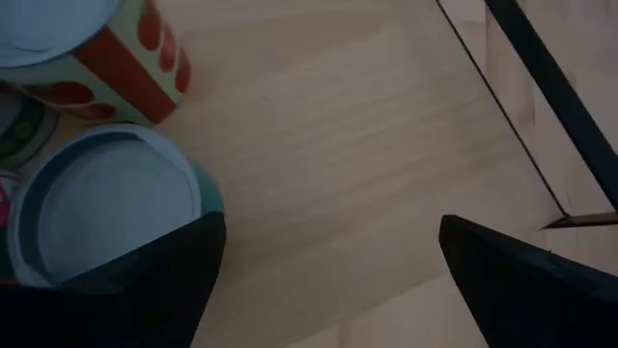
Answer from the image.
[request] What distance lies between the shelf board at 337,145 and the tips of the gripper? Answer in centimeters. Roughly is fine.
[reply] 5 cm away.
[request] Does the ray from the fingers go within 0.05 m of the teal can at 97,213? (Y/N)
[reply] N
